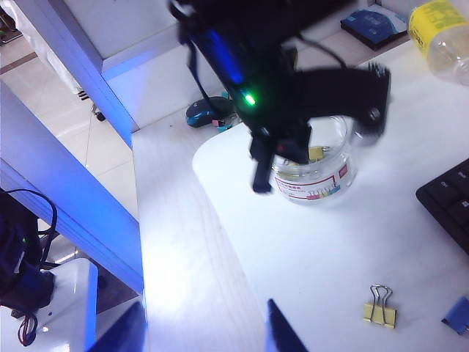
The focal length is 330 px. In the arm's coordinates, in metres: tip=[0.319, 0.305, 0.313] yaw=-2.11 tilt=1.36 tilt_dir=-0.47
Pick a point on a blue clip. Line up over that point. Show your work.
Blue clip: pixel (456, 319)
Spot straight below the gripper: below the picture
Error right in the picture ≈ 0.122 m
Error up in the picture ≈ 0.072 m
Picture right, in the arm's axes = (cos(yaw), sin(yaw)) = (cos(-2.11), sin(-2.11)) = (-0.513, -0.858)
Picture up, in the arm's axes = (-sin(yaw), cos(yaw)) = (0.858, -0.513)
Move = error right · picture right + error up · picture up = 0.122 · (-0.513, -0.858) + 0.072 · (0.858, -0.513) = (-0.001, -0.142) m
New position = tip + move = (0.319, 0.305) + (-0.001, -0.142) = (0.318, 0.163) m
Distance to move = √((-0.001)² + (-0.142)²) = 0.142 m
Lined up before moving (within 0.02 m)? 0.142 ≥ 0.02, so no
